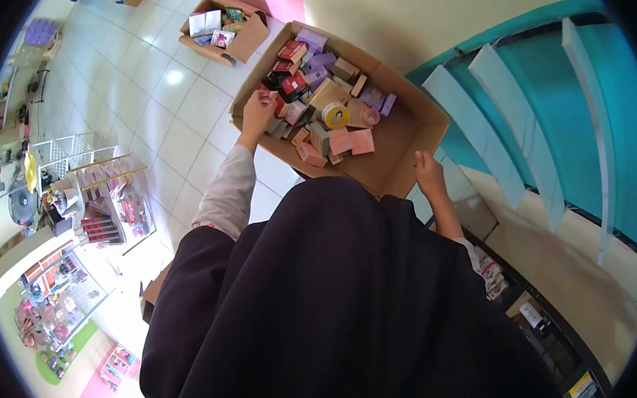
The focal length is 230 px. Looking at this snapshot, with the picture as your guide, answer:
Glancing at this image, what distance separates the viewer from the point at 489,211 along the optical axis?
1.255 metres

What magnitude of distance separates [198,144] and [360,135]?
1.008 m

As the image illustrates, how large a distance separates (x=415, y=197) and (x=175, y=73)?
1.474m

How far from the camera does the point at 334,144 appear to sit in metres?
0.725

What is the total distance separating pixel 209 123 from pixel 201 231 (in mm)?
1114

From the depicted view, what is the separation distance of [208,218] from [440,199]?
1.339ft

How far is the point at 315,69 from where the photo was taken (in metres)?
0.579

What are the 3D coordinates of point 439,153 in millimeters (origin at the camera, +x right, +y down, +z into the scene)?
(746, -285, 1218)

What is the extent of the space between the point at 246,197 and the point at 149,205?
1.326 meters

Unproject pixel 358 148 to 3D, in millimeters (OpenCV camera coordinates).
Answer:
(133, -168, 726)

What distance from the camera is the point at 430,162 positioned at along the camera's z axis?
0.418 meters

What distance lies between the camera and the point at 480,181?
1.220 m

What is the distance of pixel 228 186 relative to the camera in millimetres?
354

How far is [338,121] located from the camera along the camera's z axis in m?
0.667

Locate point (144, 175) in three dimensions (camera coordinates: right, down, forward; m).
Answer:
(-1.200, -0.168, 1.205)

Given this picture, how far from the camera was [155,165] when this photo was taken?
1221mm

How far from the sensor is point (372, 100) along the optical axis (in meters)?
0.674
